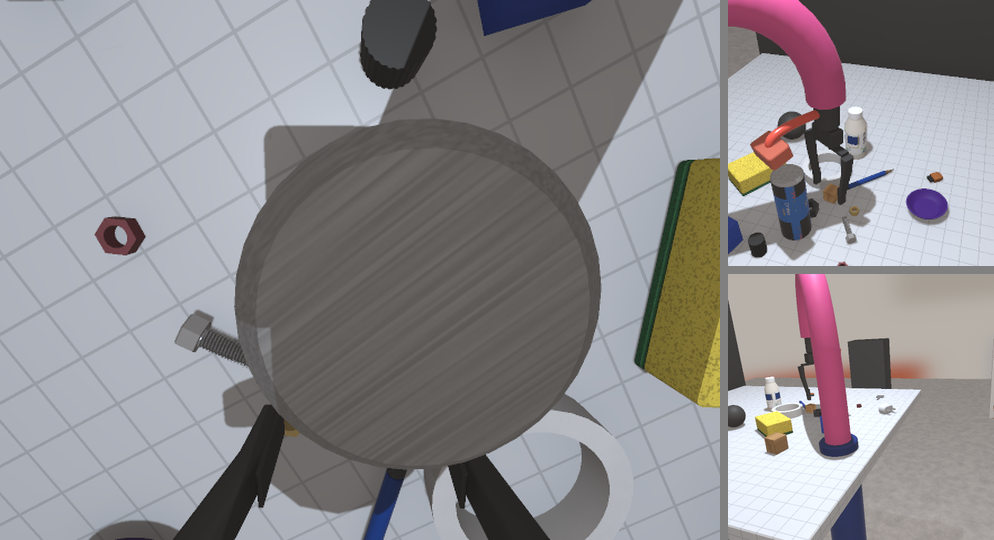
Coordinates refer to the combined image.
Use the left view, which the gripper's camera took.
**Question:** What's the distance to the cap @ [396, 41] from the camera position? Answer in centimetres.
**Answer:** Roughly 13.7 centimetres.

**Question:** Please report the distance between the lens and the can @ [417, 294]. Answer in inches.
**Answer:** Roughly 2.0 inches.

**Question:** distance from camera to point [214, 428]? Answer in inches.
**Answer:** Roughly 8.1 inches.

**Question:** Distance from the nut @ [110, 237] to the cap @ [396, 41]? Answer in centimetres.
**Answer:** Roughly 15.0 centimetres.

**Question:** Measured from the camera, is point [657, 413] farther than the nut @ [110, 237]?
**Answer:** Yes.

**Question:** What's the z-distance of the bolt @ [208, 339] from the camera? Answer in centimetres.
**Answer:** Roughly 18.3 centimetres.

